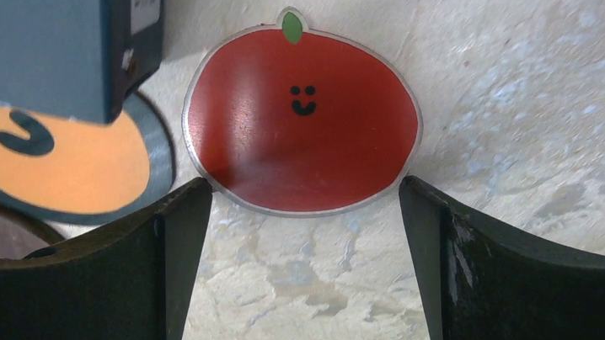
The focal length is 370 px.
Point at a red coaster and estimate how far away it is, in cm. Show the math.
Position in the image: (303, 116)
Endpoints: (198, 69), (399, 178)
Span in the image = √((399 − 198)² + (178 − 69)²) = 229 px
Actual span ≈ 8.7 cm
Distance = focal length × actual span ÷ span in the image = 370 × 8.7 ÷ 229 = 14.1 cm
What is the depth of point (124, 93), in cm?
9.4
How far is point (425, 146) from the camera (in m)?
0.143
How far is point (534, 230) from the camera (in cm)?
16.4
